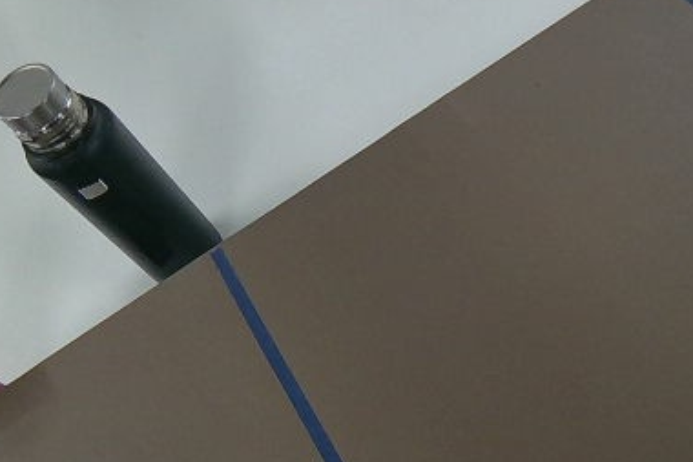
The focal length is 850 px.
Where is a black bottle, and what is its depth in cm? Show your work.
Pixel: (79, 147)
Endpoints: (70, 202), (134, 138)
Size in the image = sqrt((134 - 70)**2 + (202 - 138)**2) = 91 px
Real size ~ 6.7 cm
Distance = focal length * real size / size in the image = 850 * 6.7 / 91 = 62.6 cm
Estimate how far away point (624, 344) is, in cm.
52.7
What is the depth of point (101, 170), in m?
0.61
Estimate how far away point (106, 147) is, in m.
0.61
